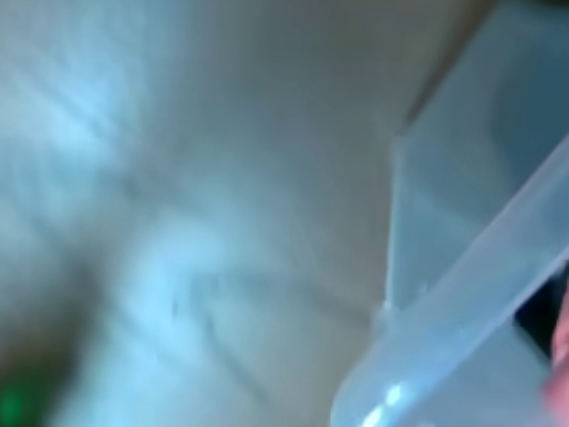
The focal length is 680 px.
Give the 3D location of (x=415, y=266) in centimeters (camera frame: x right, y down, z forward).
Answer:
(4.9, 2.1, 27.4)

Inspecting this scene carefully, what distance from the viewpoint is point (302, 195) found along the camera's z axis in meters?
0.262

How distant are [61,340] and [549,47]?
0.226m

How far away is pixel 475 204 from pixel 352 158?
47 millimetres

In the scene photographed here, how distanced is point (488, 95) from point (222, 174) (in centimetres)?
9.4

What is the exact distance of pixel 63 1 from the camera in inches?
9.05

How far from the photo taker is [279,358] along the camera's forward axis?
0.301 meters

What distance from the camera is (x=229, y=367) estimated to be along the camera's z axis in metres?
0.305

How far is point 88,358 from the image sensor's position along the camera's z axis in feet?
1.006

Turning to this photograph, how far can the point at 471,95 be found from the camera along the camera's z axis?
0.242 meters

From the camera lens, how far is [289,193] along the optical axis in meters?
0.262

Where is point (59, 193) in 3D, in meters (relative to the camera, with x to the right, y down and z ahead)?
(-0.091, -0.008, 0.265)

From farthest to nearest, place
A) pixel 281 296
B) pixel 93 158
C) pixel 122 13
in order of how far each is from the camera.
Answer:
pixel 281 296, pixel 93 158, pixel 122 13

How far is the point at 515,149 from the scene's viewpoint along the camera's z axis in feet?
0.820

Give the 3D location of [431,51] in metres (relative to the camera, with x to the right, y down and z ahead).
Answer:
(0.046, -0.052, 0.236)

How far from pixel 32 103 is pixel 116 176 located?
0.042 metres

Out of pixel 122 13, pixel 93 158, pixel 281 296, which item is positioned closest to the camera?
pixel 122 13

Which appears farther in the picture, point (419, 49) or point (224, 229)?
point (224, 229)

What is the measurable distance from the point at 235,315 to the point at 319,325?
0.116ft

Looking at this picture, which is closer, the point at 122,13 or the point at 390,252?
the point at 122,13

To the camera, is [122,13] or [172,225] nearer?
[122,13]

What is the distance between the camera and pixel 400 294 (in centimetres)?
28.1

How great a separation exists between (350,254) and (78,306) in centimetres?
12.1
